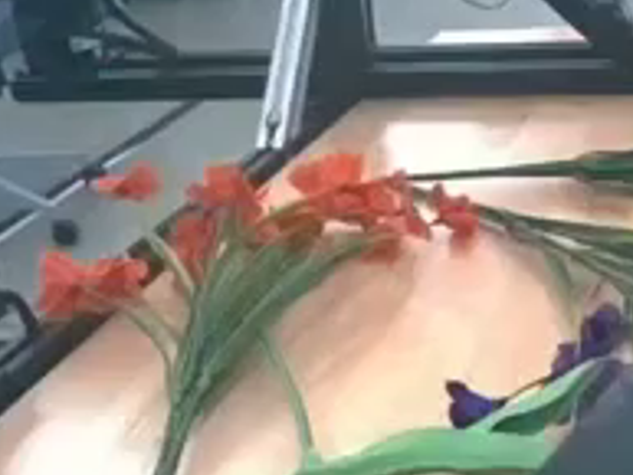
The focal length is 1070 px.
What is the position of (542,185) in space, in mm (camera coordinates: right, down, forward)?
(128, -30, 595)

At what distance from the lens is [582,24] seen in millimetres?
718

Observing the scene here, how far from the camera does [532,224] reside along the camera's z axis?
53.2 centimetres

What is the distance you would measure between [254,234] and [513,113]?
25.9 cm

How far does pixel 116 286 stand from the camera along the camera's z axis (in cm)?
53.9

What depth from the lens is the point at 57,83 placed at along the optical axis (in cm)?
91.0

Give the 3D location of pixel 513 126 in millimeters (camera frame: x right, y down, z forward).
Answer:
(130, -74, 697)

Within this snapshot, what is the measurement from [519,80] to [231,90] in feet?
0.747

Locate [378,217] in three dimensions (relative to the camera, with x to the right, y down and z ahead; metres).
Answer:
(0.033, -0.010, 0.542)

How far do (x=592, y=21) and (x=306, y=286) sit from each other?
0.329m

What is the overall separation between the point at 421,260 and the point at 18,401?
18.7 cm

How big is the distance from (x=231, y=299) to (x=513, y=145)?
0.252m

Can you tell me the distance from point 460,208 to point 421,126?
0.182m

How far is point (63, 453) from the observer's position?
43.8 centimetres

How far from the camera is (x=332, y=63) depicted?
78.3 centimetres

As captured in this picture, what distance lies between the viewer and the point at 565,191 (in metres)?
0.585

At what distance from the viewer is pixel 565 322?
0.450m

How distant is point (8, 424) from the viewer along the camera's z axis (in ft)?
1.536
